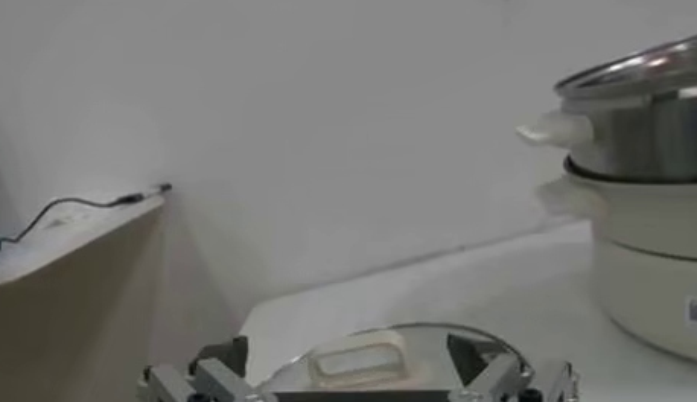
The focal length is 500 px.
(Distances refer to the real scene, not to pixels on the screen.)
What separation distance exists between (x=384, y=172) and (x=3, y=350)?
0.742m

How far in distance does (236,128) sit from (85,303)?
1.318ft

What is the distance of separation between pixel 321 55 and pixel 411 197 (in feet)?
0.790

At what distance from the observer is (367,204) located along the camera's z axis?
2.479 ft

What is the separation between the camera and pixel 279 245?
776 millimetres

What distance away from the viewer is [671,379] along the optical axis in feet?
1.229

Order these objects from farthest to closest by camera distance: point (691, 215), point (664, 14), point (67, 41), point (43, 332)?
point (43, 332) > point (67, 41) > point (664, 14) > point (691, 215)

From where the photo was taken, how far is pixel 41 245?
54.7 cm

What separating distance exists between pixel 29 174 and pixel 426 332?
2.190 feet

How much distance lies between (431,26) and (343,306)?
0.400m

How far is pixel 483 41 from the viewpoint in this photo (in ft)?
2.299

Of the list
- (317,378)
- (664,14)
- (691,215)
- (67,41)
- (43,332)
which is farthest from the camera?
(43,332)

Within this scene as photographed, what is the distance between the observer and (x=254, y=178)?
75.6 centimetres

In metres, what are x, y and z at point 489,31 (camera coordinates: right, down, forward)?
(0.189, -0.228, 0.697)

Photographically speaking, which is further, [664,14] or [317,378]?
[664,14]

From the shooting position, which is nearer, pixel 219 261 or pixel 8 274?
pixel 8 274

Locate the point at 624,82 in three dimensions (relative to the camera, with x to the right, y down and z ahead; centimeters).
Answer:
(18.6, -7.9, 34.9)

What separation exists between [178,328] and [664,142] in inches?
28.72

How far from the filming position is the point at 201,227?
2.548 feet

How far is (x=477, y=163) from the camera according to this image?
2.412 feet

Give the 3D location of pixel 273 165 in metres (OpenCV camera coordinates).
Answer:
(-0.114, -0.053, 0.751)

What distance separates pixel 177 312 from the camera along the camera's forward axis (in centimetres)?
80.9

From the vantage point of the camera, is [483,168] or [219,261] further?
[219,261]
